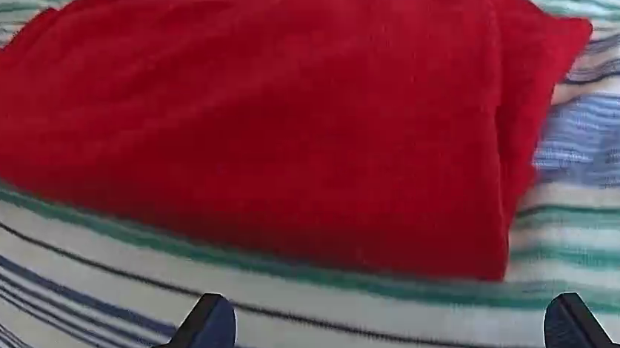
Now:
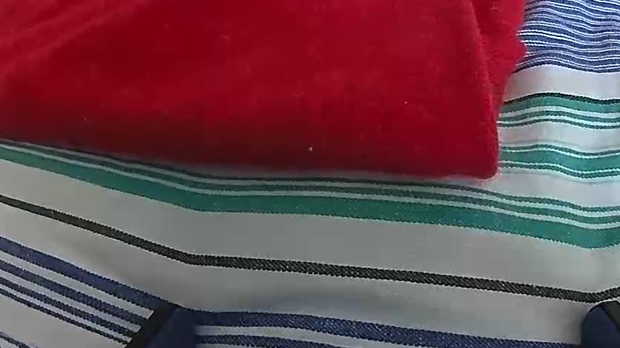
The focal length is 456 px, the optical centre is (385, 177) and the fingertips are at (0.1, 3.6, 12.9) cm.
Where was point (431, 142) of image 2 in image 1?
[452, 257]
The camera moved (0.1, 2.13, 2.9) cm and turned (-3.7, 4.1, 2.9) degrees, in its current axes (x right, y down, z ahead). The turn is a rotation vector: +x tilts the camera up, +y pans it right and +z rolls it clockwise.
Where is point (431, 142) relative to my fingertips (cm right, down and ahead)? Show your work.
In image 1: (452, 257)
Lens distortion: small
Without the rotation = (452, 257) rotated by (3.7, -4.1, -2.9) degrees = (422, 224)
Parallax in y = 224 - 142 = 82 px
Pixels from centre = 224 - 177 = 47 px
Depth = (focal length * move down - pixels from centre * move ahead) / parallax = (456 * 2.13 - 47 * 2.9) / 82 = (971.28 - 136.3) / 82 = 834.98 / 82 = 10.2 cm
Right of the camera = (x - centre x) * depth / focal length = (431 - 385) * 10.2 / 456 = 1.0 cm
Down from the camera = (y - centre y) * depth / focal length = (142 - 177) * 10.2 / 456 = -0.8 cm
From the fingertips = (right, down, depth) - fingertips = (1.0, -0.8, 10.2) - (0.1, 3.6, 12.9) = (0.9, -4.4, -2.7) cm
If I closed now, would that point be between the fingertips? no
